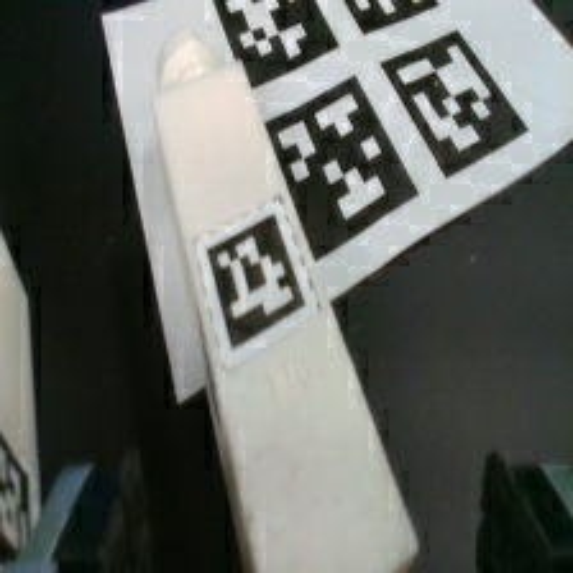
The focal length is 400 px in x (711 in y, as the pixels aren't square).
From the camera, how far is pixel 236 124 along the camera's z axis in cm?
12.6

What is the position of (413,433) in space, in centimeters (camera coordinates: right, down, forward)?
(3.7, 2.6, 12.3)

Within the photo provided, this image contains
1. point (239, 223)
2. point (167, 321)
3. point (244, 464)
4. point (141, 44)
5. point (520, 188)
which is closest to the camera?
point (244, 464)

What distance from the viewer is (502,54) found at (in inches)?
7.88

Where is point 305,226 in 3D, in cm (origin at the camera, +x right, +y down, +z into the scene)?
(0.6, -1.2, 15.3)

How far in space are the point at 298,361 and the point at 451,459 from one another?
0.186 ft

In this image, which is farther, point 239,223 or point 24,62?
point 24,62

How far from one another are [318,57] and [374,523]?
142mm

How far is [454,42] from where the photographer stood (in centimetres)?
20.3

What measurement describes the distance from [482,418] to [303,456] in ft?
0.231

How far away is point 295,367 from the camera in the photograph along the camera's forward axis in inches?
3.69

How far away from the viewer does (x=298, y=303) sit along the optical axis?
101 millimetres

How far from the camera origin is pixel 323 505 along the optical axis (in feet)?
0.270

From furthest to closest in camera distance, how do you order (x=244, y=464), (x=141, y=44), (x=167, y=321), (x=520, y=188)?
(x=141, y=44) > (x=520, y=188) > (x=167, y=321) > (x=244, y=464)

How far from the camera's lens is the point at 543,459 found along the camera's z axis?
0.401 ft

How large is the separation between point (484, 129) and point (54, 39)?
0.648 ft

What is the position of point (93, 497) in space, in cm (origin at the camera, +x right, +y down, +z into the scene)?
(-3.6, 2.2, 7.4)

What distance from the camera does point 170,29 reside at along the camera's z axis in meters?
0.196

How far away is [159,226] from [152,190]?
0.012m

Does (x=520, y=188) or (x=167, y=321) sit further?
(x=520, y=188)

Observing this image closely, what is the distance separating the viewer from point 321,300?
0.101 meters

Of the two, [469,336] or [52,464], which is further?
[469,336]
